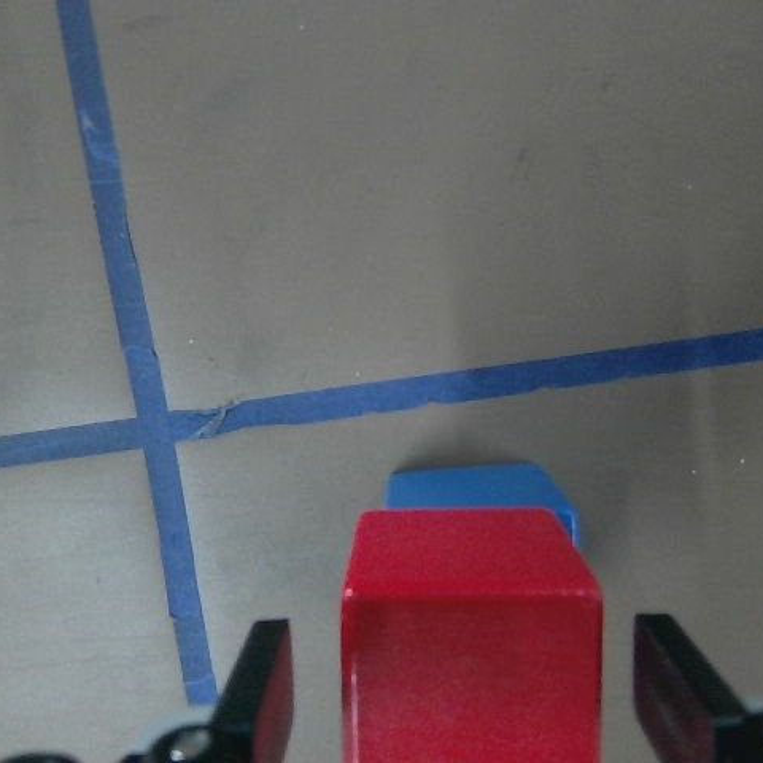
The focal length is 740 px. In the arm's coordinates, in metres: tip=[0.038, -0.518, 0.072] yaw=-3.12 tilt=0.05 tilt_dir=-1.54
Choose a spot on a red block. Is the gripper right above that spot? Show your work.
Red block: at (471, 636)
Spot straight below the gripper: (459, 647)
Error right in the picture ≈ 0.001 m
Error up in the picture ≈ 0.011 m
Picture right, in the arm's axes = (cos(yaw), sin(yaw)) = (cos(-3.12), sin(-3.12)) = (-1.000, -0.022)
Picture up, in the arm's axes = (-sin(yaw), cos(yaw)) = (0.022, -1.000)
Move = error right × picture right + error up × picture up = 0.001 × (-1.000, -0.022) + 0.011 × (0.022, -1.000) = (-0.001, -0.011) m
Goal = tip + move = (0.038, -0.518) + (-0.001, -0.011) = (0.037, -0.529) m
Length of the move = √((-0.001)² + (-0.011)²) = 0.011 m
Lined up (within 0.02 m)? 0.011 < 0.02, so yes
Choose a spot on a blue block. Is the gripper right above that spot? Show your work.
Blue block: at (480, 485)
Spot straight below the gripper: (459, 647)
Error right in the picture ≈ 0.011 m
Error up in the picture ≈ 0.025 m
Picture right, in the arm's axes = (cos(yaw), sin(yaw)) = (cos(-3.12), sin(-3.12)) = (-1.000, -0.022)
Picture up, in the arm's axes = (-sin(yaw), cos(yaw)) = (0.022, -1.000)
Move = error right × picture right + error up × picture up = 0.011 × (-1.000, -0.022) + 0.025 × (0.022, -1.000) = (-0.010, -0.025) m
Goal = tip + move = (0.038, -0.518) + (-0.010, -0.025) = (0.028, -0.543) m
Length of the move = √((-0.010)² + (-0.025)²) = 0.027 m
Lined up (within 0.02 m)? 0.027 ≥ 0.02, so no
